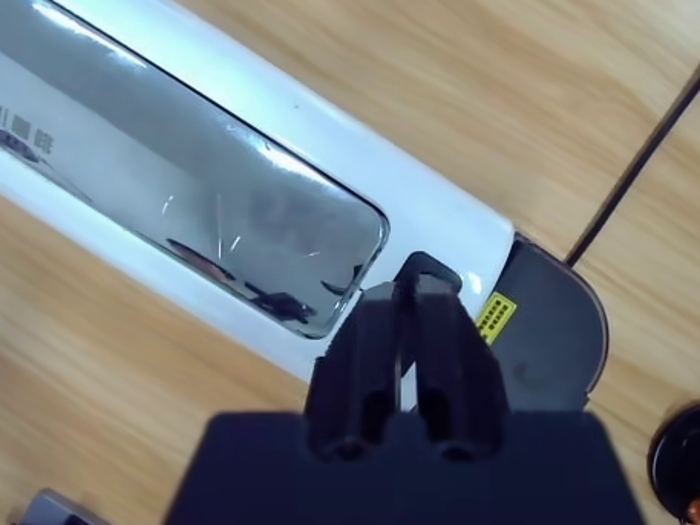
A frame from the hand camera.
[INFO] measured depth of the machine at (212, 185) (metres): 0.154
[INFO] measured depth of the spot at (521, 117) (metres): 0.351
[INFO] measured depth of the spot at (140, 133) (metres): 0.157
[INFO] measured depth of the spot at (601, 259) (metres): 0.344
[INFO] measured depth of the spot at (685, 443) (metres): 0.327
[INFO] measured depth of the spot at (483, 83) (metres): 0.355
